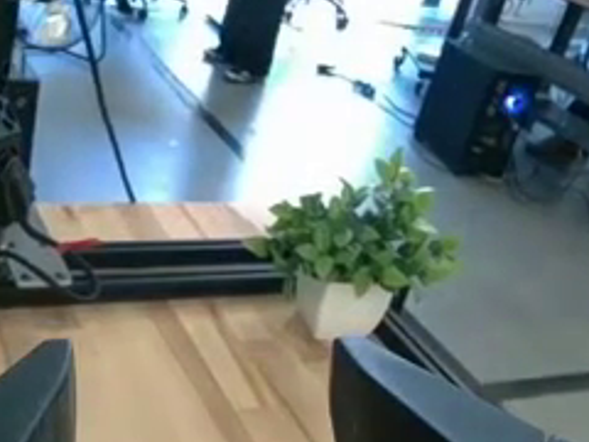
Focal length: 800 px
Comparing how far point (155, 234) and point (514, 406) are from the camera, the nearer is point (155, 234).
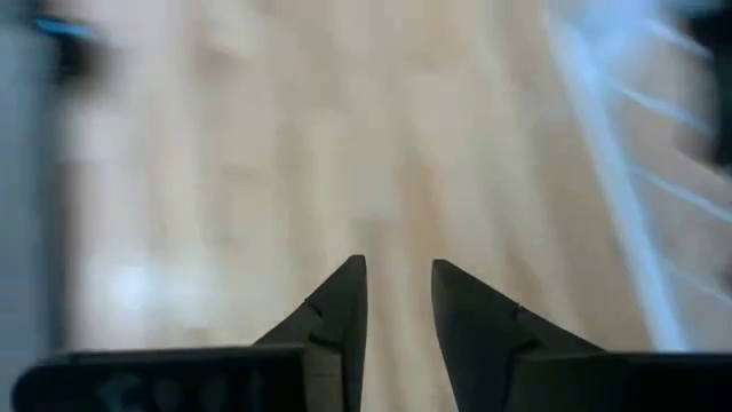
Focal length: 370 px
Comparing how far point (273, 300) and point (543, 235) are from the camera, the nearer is point (543, 235).
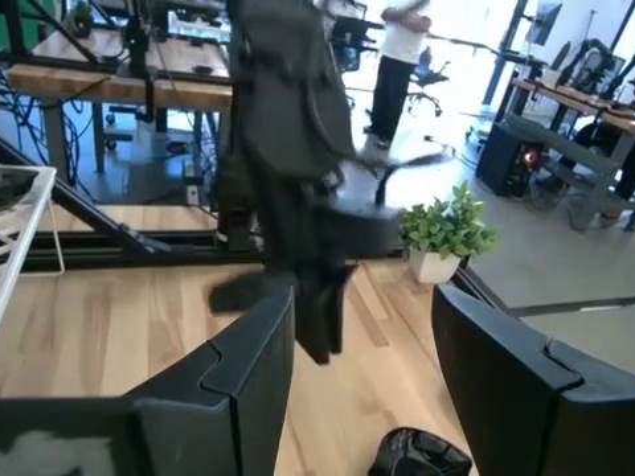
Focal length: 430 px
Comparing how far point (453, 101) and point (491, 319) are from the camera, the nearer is point (491, 319).
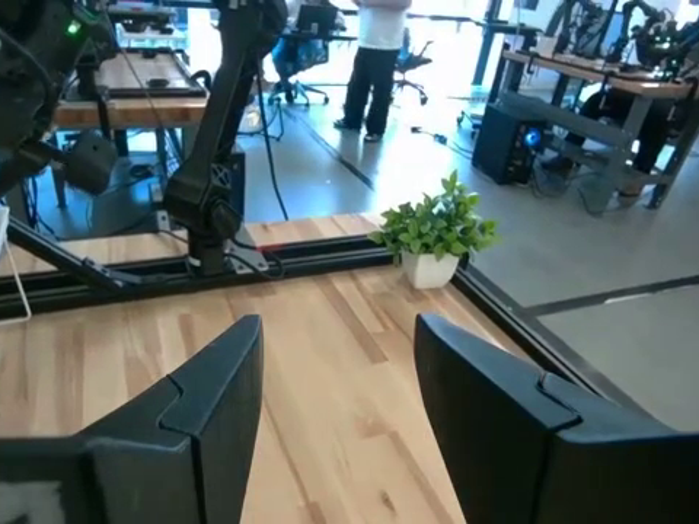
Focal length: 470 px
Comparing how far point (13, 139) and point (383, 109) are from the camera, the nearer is point (13, 139).
